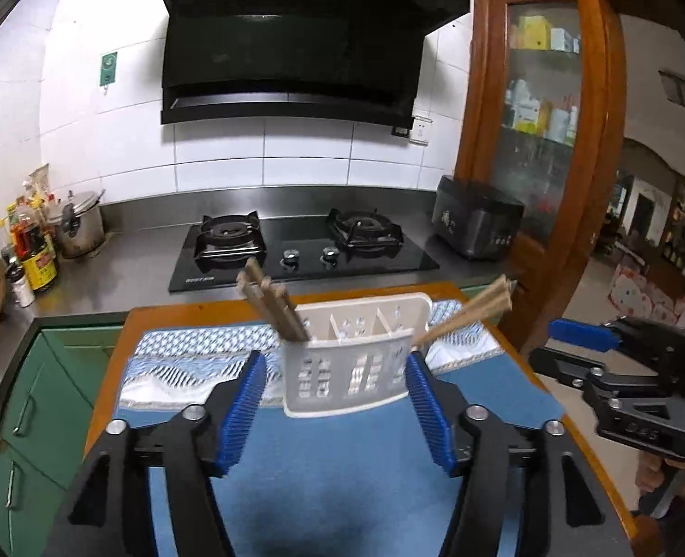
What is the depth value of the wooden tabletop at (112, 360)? 36.8 cm
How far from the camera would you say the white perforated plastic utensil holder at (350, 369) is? 31.0 cm
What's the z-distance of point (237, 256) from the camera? 74.1 cm
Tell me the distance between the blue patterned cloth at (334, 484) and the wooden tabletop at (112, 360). 42.4 cm
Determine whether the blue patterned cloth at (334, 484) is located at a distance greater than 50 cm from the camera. no
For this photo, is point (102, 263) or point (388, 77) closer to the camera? point (102, 263)
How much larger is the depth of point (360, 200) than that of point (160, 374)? 75.2 cm
